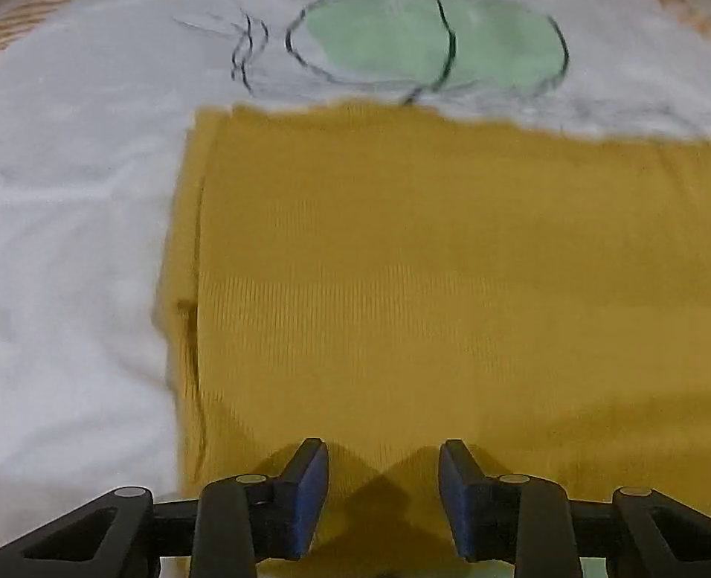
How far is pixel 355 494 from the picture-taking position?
145 mm

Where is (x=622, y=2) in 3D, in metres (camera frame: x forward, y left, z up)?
(0.575, -0.331, 0.371)

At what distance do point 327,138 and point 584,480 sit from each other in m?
0.193

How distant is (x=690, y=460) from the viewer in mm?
150

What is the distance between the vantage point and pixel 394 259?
20.4cm

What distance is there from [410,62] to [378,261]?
234 millimetres

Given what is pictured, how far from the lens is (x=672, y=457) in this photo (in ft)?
0.497

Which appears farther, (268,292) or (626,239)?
(626,239)

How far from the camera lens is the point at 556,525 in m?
0.079

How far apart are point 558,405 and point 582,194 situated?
12.1cm

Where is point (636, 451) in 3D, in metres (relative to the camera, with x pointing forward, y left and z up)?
(0.154, -0.089, -0.051)

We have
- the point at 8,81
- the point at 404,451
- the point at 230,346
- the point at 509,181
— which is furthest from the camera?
the point at 8,81

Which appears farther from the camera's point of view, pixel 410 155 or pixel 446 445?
pixel 410 155

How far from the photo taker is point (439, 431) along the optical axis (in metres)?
0.160

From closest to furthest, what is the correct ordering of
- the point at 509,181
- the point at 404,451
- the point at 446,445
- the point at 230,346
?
the point at 446,445, the point at 404,451, the point at 230,346, the point at 509,181

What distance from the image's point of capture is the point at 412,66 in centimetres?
37.2

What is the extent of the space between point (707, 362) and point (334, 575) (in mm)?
155

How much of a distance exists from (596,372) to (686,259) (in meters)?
0.089

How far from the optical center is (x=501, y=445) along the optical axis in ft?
0.513

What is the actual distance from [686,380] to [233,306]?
0.164 metres

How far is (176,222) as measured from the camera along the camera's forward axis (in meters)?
0.217

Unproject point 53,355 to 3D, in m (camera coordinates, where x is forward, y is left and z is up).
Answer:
(0.174, 0.107, -0.022)

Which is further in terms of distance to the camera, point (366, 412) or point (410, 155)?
point (410, 155)
